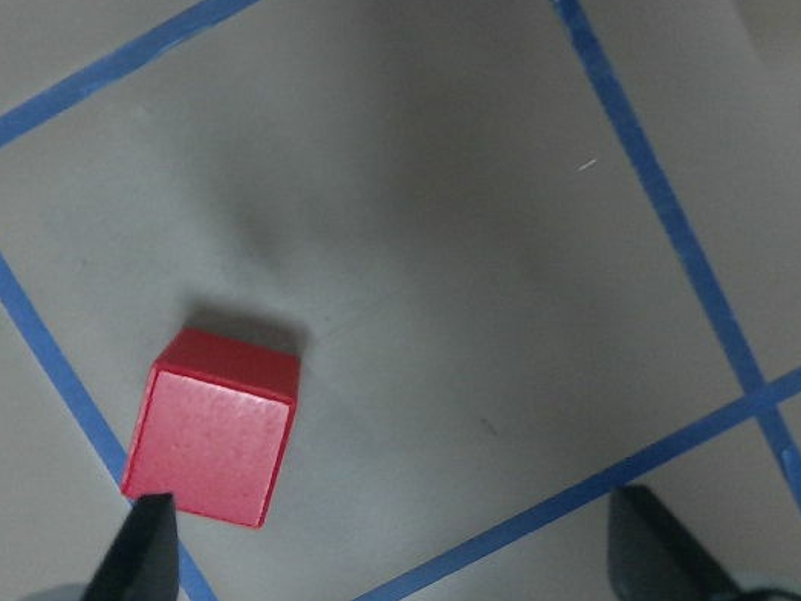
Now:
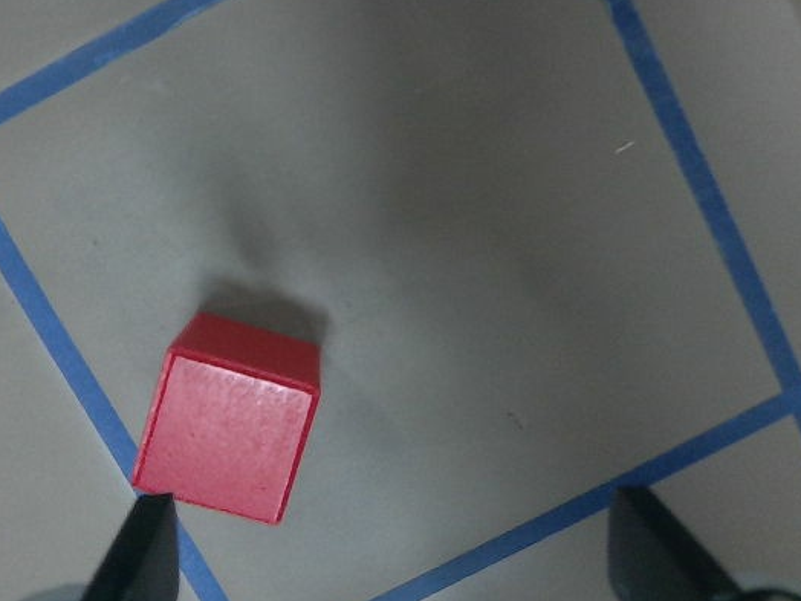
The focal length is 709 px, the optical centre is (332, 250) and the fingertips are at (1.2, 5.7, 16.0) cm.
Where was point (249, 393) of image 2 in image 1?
[230, 405]
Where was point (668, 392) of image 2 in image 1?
[637, 396]
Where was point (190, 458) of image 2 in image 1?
[175, 466]
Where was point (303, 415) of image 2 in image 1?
[281, 425]
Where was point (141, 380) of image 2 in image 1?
[130, 392]
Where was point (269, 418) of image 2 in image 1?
[249, 429]
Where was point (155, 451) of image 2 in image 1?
[142, 461]
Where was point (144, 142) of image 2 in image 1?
[129, 167]
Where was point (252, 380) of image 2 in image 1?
[233, 392]
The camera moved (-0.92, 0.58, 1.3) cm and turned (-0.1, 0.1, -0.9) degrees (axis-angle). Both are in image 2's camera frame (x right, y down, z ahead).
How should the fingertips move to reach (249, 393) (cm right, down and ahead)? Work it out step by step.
Match in image 1: (230, 405)
Lens distortion: small
Without the rotation = (230, 405) rotated by (0.1, -0.1, 0.9) degrees = (226, 402)
Shift in x = 226 - 249 = -23 px
Pixels from centre = 226 - 332 = -106 px
Depth = (focal length * move right - pixels from centre * move ahead) / shift = (709 * (-0.92) - (-106) * 1.3) / (-23) = (-652.28 - (-137.8)) / (-23) = -514.48 / (-23) = 22.4 cm
Right of the camera = (x - centre x) * depth / focal length = (249 - 332) * 22.4 / 709 = -2.6 cm
Down from the camera = (y - centre y) * depth / focal length = (393 - 250) * 22.4 / 709 = 4.5 cm
From the fingertips = (right, down, depth) - fingertips = (-2.6, 4.5, 22.4) - (1.2, 5.7, 16.0) = (-3.8, -1.2, 6.4) cm
Would the fingertips close on that exact spot? no
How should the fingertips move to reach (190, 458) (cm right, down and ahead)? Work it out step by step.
Match in image 1: (175, 466)
Lens distortion: small
Without the rotation = (175, 466) rotated by (0.1, -0.1, 0.9) degrees = (170, 462)
Shift in x = 170 - 190 = -20 px
Pixels from centre = 170 - 332 = -162 px
Depth = (focal length * move right - pixels from centre * move ahead) / shift = (709 * (-0.92) - (-162) * 1.3) / (-20) = (-652.28 - (-210.6)) / (-20) = -441.68 / (-20) = 22.1 cm
Right of the camera = (x - centre x) * depth / focal length = (190 - 332) * 22.1 / 709 = -4.4 cm
Down from the camera = (y - centre y) * depth / focal length = (458 - 250) * 22.1 / 709 = 6.5 cm
From the fingertips = (right, down, depth) - fingertips = (-4.4, 6.5, 22.1) - (1.2, 5.7, 16.0) = (-5.6, 0.8, 6.1) cm
Would the fingertips close on that exact spot? no
